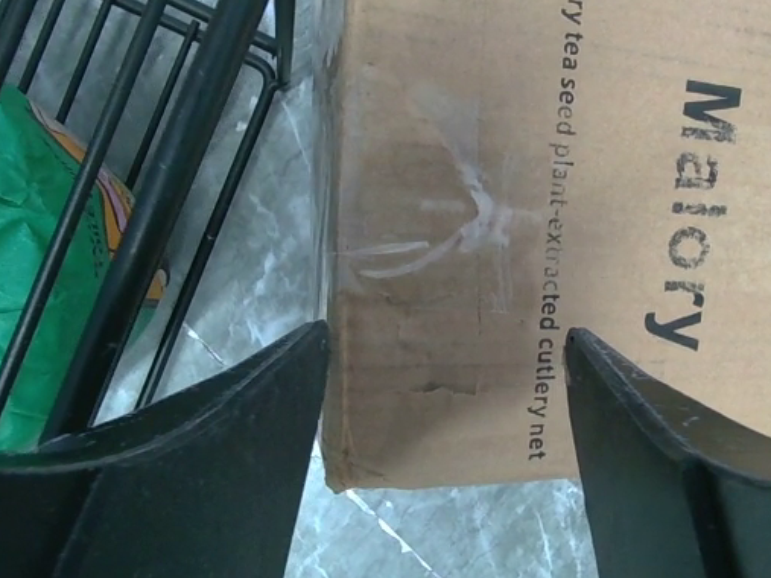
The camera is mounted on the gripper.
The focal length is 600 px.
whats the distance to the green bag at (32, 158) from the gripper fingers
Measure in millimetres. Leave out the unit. 95
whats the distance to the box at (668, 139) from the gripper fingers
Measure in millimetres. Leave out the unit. 93
